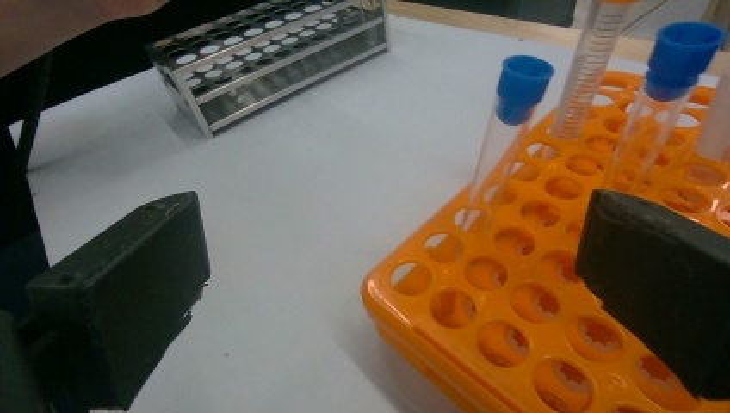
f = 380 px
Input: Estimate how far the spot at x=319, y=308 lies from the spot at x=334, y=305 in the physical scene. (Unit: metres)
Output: 0.009 m
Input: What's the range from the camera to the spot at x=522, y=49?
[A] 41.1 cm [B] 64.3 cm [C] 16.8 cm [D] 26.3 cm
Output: [A] 41.1 cm
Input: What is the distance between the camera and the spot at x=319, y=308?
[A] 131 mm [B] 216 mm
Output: [B] 216 mm
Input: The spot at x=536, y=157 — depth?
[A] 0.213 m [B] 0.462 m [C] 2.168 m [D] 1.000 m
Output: [A] 0.213 m
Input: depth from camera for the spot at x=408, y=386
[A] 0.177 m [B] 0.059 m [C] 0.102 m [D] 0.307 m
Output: [A] 0.177 m
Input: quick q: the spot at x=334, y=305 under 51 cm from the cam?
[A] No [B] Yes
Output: [B] Yes
